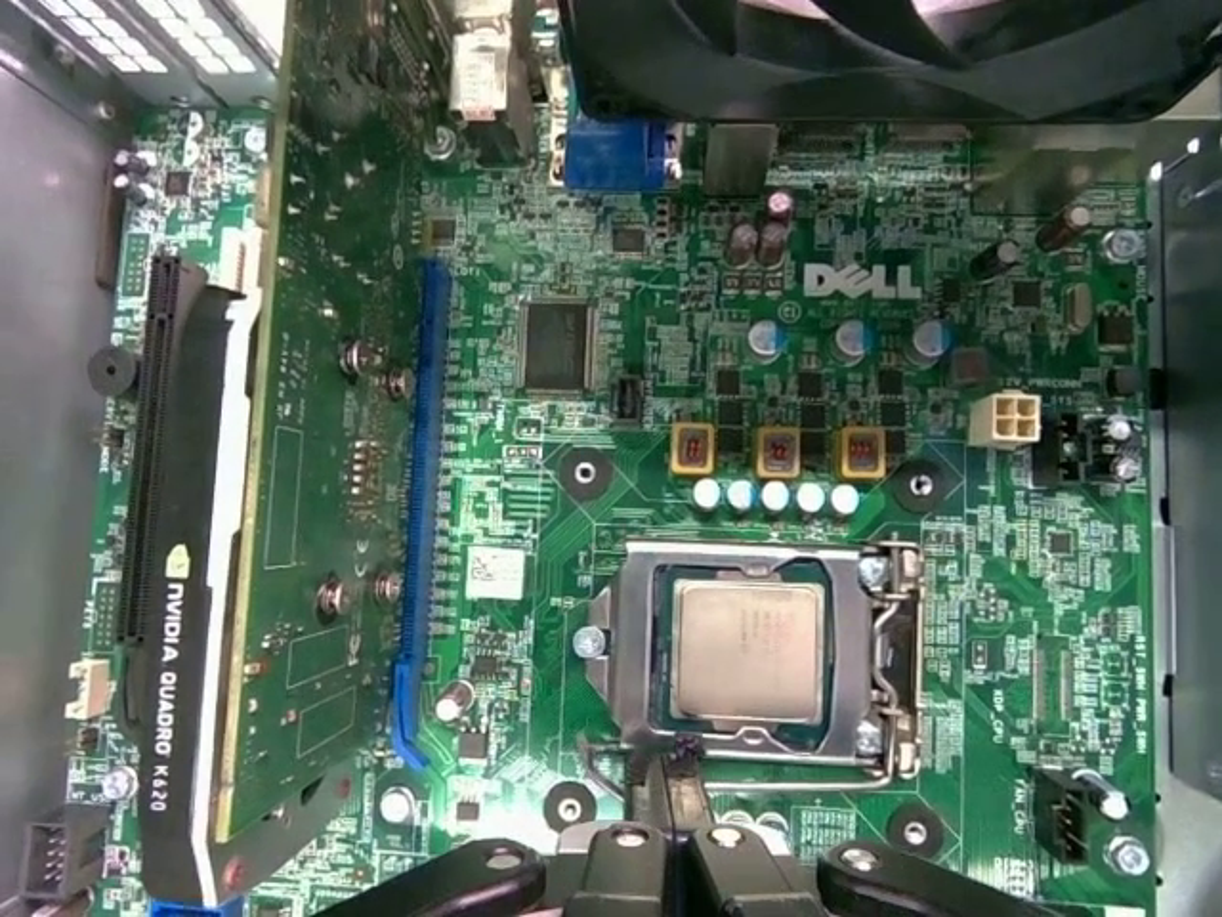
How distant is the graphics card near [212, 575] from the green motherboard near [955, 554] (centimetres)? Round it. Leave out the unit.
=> 15
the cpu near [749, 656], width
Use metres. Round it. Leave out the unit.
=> 0.03
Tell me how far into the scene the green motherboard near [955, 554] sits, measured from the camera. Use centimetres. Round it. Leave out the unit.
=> 17
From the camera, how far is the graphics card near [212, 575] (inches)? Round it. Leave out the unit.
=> 4
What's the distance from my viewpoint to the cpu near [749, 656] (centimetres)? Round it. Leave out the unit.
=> 16
